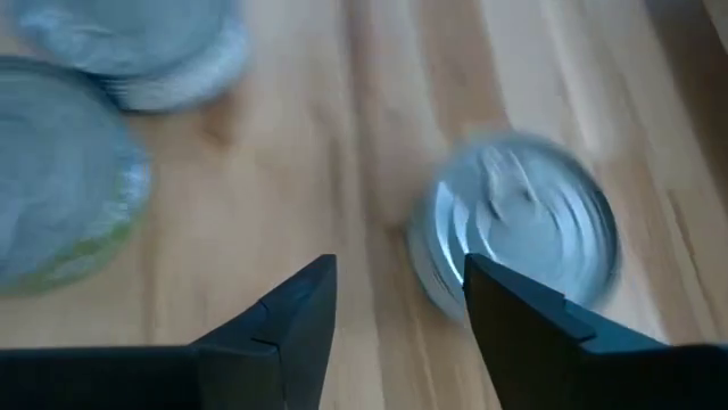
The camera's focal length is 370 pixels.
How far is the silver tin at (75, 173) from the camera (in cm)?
14.0
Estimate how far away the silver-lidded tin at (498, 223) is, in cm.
16.3
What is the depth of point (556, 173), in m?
0.162
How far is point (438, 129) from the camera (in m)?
0.195
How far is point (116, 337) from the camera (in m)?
0.143
